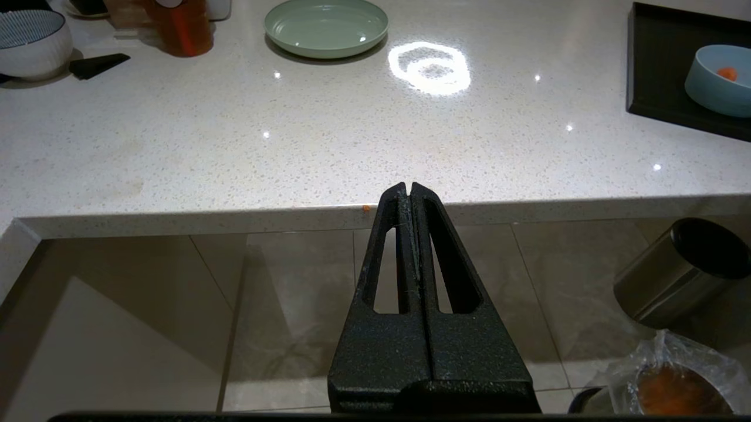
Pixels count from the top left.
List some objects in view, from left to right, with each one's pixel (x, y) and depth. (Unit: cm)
- white striped bowl: [35, 44]; 48.5 cm
- orange plastic bottle: [183, 27]; 54.2 cm
- green plate: [312, 29]; 63.4 cm
- black tray: [663, 42]; 64.7 cm
- clear plastic bag: [669, 373]; 85.5 cm
- metal trash can: [695, 259]; 104.7 cm
- light blue bowl: [716, 93]; 49.0 cm

